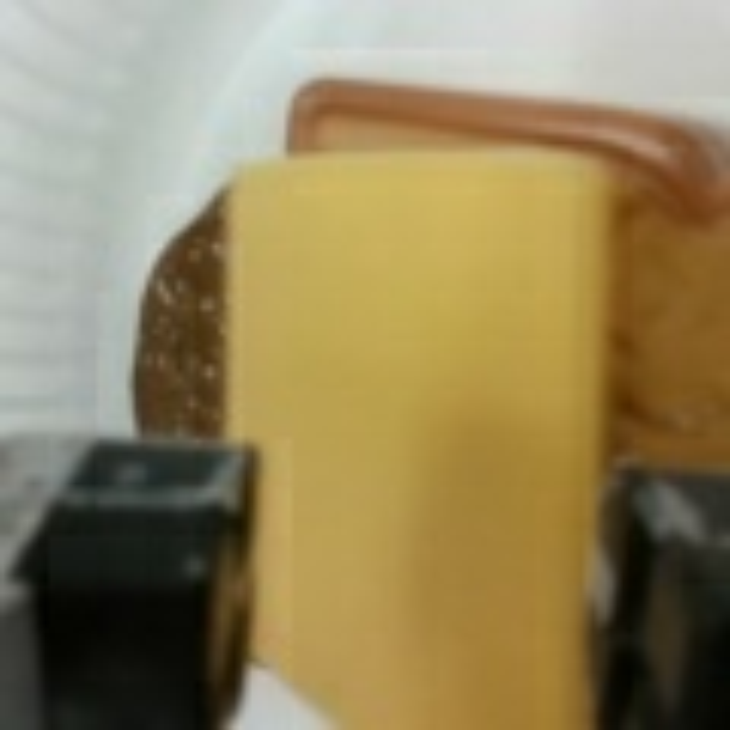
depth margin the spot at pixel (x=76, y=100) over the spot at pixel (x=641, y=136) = 0.051 m.
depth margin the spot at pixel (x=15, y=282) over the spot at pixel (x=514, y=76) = 0.042 m.
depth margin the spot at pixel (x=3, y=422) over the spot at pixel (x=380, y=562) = 0.069 m.
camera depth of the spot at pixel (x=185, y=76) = 0.142 m.
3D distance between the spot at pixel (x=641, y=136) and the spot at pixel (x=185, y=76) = 0.077 m.
